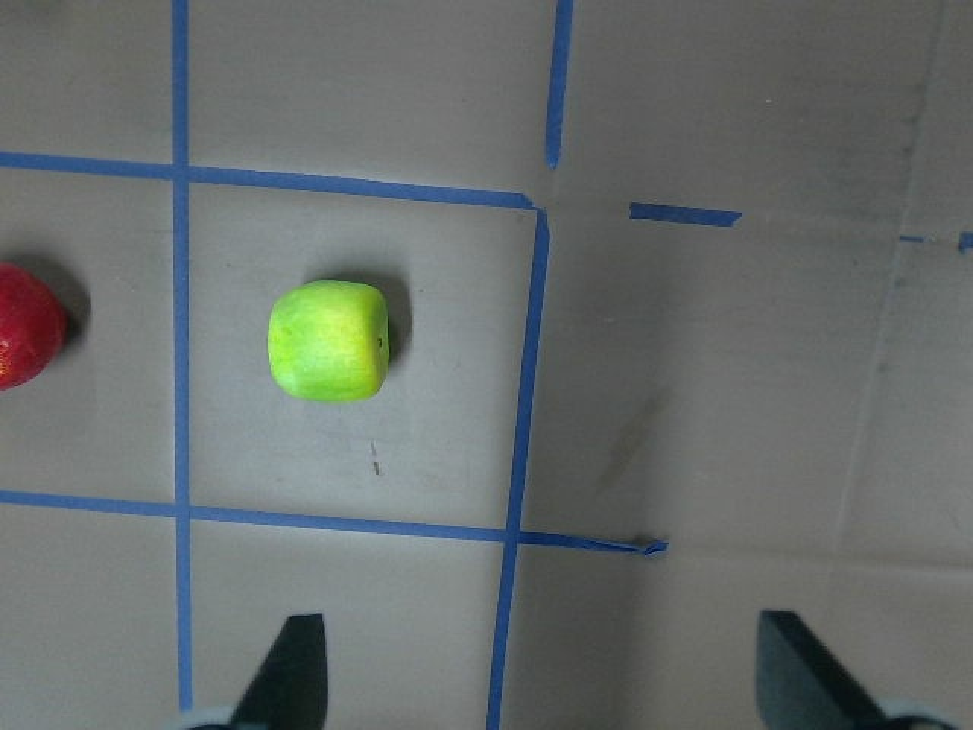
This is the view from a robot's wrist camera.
- the apple near (329, 326) position wrt fingertips: 108 mm to the left, then 55 mm up, then 260 mm forward
